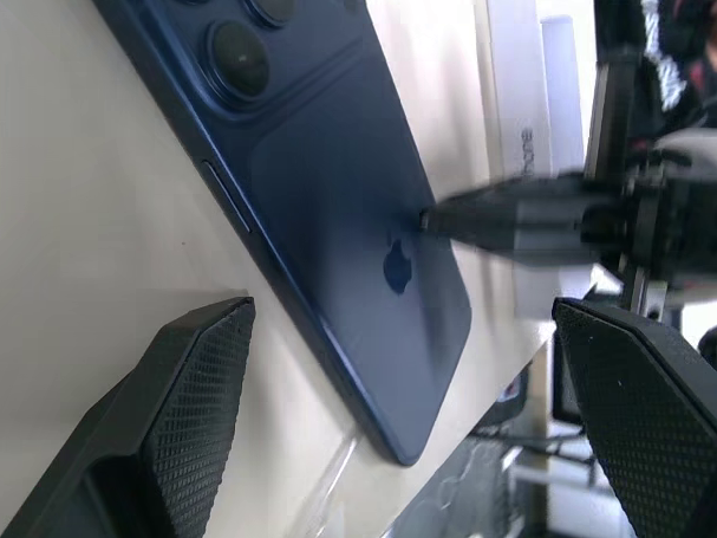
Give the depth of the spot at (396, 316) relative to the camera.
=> 13.3 cm
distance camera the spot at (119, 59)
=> 7.8 cm
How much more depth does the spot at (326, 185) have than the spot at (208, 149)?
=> 2.4 cm
